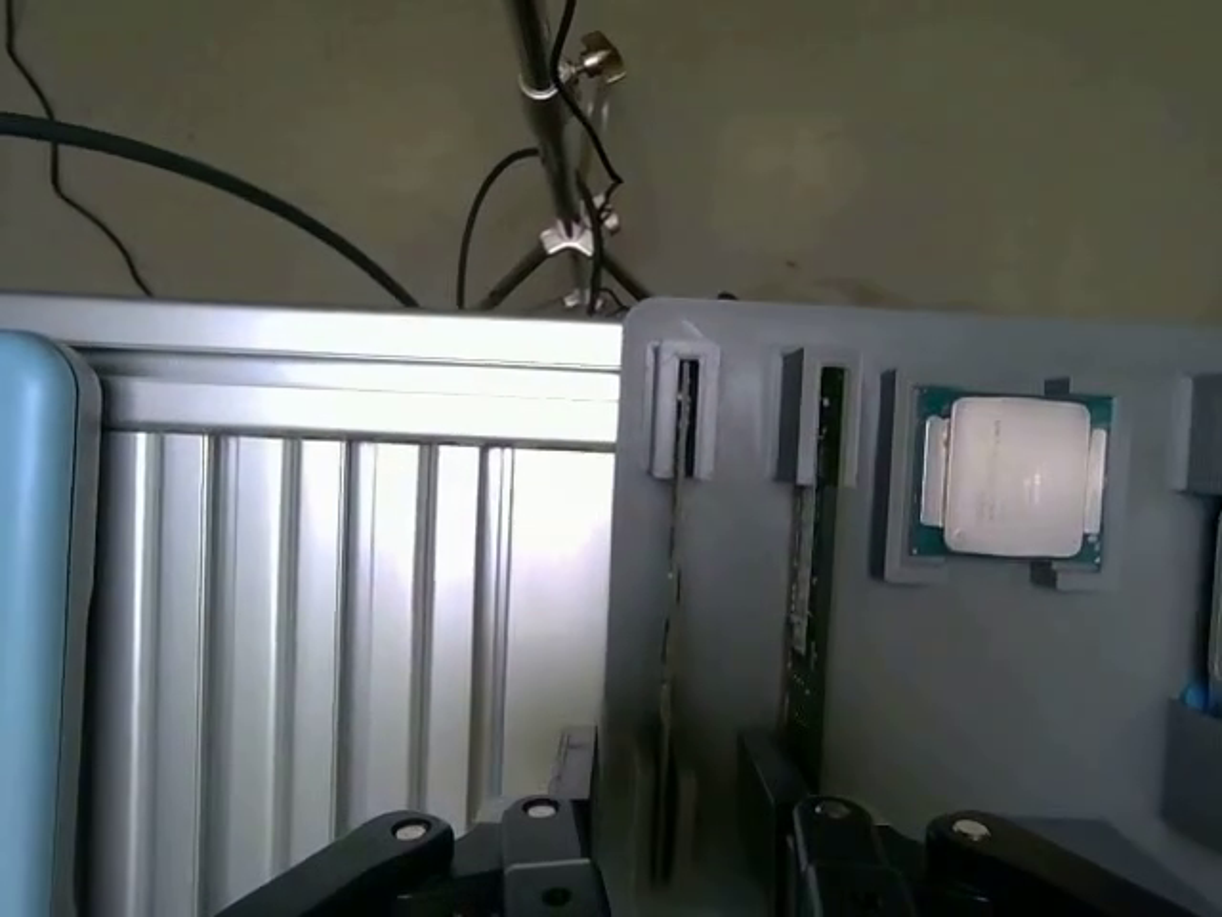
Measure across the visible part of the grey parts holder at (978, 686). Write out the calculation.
Real span: about 16.9 cm
Edge pixels: (612, 599), (1202, 601)
Span in the image = sqrt((1202 - 612)^2 + (601 - 599)^2) = 590 px
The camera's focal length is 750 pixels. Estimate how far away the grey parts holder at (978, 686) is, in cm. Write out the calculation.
Depth = focal length * real span / span in the image = 750 * 16.9 / 590 = 21.5 cm
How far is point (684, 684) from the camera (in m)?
0.212
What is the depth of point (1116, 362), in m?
0.209
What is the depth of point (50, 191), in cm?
107.3
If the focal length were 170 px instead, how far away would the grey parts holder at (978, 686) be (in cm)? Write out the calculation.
Depth = focal length * real span / span in the image = 170 * 16.9 / 590 = 4.9 cm
